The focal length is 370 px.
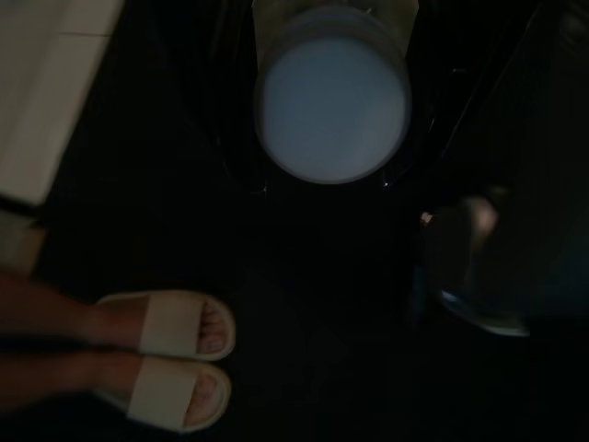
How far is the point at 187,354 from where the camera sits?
52.9cm

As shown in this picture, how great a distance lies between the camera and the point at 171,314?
53.7 centimetres

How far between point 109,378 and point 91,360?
0.036 meters

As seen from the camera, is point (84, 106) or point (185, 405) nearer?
point (185, 405)

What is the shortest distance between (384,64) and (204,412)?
21.96 inches

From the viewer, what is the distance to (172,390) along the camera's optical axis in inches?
20.28

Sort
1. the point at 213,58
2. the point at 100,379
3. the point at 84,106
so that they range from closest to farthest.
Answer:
the point at 213,58, the point at 100,379, the point at 84,106

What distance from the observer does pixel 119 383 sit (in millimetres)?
506

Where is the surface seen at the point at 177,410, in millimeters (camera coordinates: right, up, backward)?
(-167, -259, -512)

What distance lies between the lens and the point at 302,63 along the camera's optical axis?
6.9 centimetres

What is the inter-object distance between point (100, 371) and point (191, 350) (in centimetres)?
12.5

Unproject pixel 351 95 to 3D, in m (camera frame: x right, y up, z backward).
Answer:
(0.011, 0.026, -0.072)

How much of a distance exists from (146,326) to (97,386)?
102 mm

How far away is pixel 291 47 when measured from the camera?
67mm

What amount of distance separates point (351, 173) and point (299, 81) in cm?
2.3

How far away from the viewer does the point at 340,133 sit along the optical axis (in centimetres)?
7.7

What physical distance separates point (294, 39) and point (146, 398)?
565mm

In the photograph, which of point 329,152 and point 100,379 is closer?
point 329,152

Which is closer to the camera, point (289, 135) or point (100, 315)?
point (289, 135)

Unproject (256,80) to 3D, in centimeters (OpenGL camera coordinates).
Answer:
(-0.8, 3.1, -7.7)

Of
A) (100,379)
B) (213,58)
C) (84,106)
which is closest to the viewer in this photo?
(213,58)

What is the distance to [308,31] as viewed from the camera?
6.8 centimetres

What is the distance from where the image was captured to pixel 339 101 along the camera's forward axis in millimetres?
73
